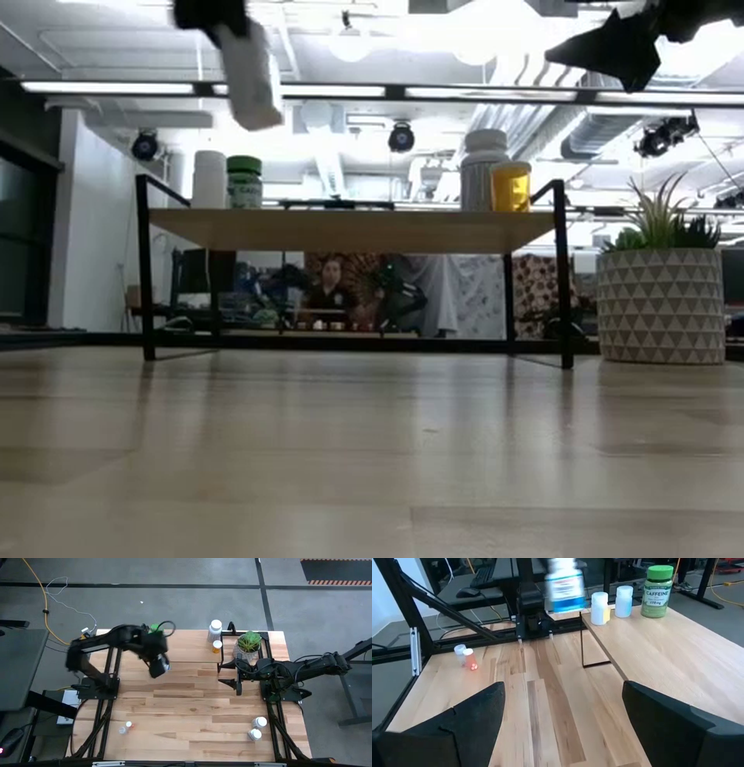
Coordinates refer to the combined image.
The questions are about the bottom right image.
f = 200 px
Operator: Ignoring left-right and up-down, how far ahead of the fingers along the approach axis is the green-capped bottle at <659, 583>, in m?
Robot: The approach-axis offset between the TCP and the green-capped bottle at <659, 583> is 0.308 metres.
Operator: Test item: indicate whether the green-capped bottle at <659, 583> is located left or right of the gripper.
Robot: Measured against the claw, the green-capped bottle at <659, 583> lies right.
